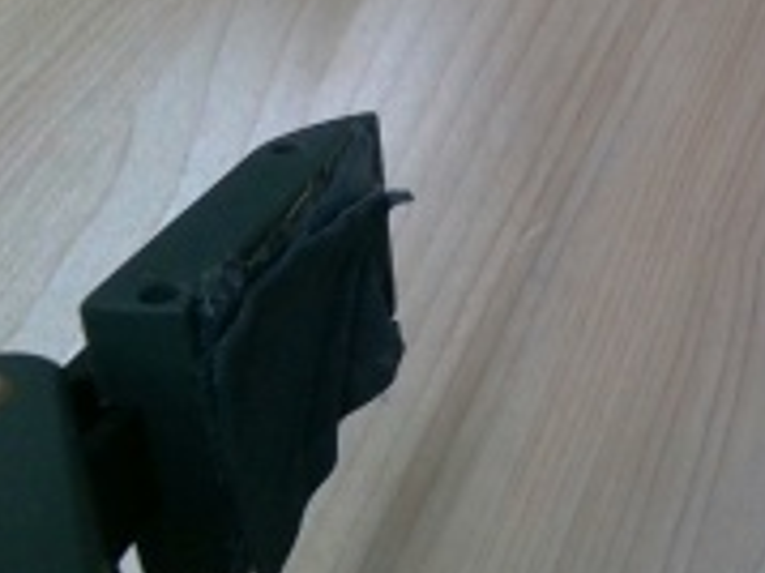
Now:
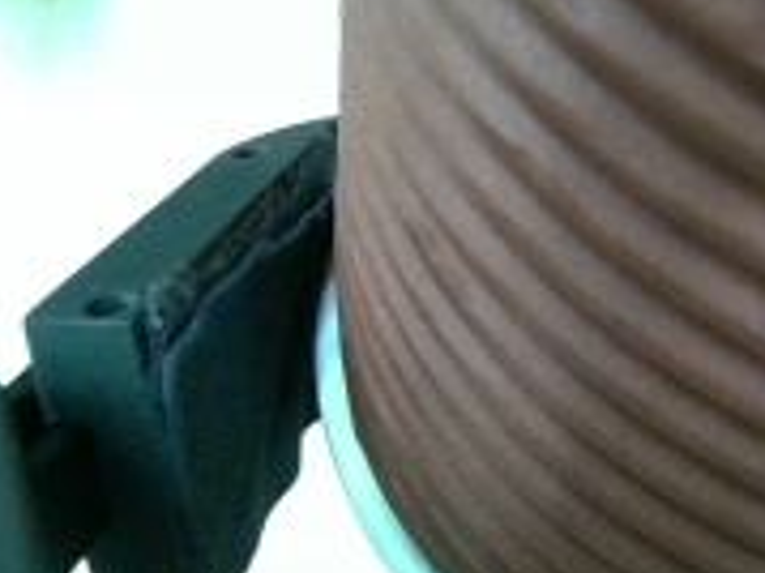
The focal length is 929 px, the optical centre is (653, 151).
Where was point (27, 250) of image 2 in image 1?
[247, 102]
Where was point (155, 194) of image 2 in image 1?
[359, 96]
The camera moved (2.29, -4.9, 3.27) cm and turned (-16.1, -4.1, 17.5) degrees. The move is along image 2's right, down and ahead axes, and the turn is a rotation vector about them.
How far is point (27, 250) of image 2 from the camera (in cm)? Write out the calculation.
Same point in image 1: (247, 102)
Lens distortion: small
Corrected for the turn = (247, 102) rotated by (16.1, 4.1, -17.5) degrees = (274, -42)
Parallax in y = -42 - 250 = -292 px
Pixels from centre = -42 - 151 = -193 px
Depth = (focal length * move down - pixels from centre * move ahead) / parallax = (929 * (-4.9) - (-193) * 3.27) / (-292) = (-4552.1 - (-631.11)) / (-292) = -3920.99 / (-292) = 13.4 cm
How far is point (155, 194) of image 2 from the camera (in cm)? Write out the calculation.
Same point in image 1: (359, 96)
Lens distortion: small
Corrected for the turn = (359, 96) rotated by (16.1, 4.1, -17.5) degrees = (376, -84)
Parallax in y = -84 - 194 = -278 px
Pixels from centre = -84 - 151 = -235 px
Depth = (focal length * move down - pixels from centre * move ahead) / parallax = (929 * (-4.9) - (-235) * 3.27) / (-278) = (-4552.1 - (-768.45)) / (-278) = -3783.65 / (-278) = 13.6 cm
